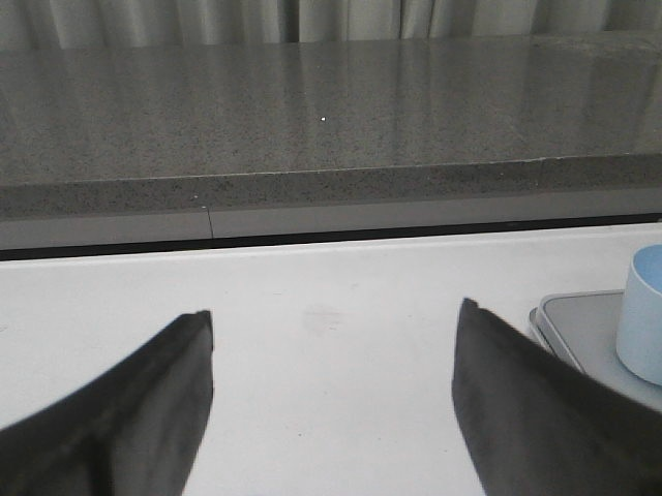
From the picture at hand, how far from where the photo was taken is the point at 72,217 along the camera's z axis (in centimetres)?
56.5

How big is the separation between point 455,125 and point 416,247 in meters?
0.179

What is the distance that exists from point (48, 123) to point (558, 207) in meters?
0.666

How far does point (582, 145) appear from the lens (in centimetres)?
59.3

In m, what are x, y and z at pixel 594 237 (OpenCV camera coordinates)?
(0.309, 0.014, 0.602)

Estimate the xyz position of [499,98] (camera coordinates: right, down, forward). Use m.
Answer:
(0.244, -0.185, 0.745)

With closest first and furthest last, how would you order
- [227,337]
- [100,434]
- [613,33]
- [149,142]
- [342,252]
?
[100,434] < [227,337] < [342,252] < [149,142] < [613,33]

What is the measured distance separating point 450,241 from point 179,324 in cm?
52.6

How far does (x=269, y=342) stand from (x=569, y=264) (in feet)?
1.107

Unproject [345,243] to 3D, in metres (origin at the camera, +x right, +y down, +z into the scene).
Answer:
(0.017, 0.022, 0.602)

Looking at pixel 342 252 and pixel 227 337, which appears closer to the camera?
pixel 227 337

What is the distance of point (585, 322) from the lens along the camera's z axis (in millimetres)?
427

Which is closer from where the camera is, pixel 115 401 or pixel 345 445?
pixel 115 401

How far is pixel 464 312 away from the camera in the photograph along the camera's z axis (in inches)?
4.54

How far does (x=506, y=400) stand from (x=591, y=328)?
14.87 inches

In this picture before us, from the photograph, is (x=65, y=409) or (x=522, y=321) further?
(x=522, y=321)

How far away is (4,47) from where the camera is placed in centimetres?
106.5

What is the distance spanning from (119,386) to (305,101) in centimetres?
70.5

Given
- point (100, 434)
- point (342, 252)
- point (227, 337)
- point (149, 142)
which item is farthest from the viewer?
point (149, 142)

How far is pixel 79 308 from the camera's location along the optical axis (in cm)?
51.2

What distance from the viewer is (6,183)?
541mm

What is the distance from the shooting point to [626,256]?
56.9 cm

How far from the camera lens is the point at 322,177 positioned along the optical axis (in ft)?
1.824
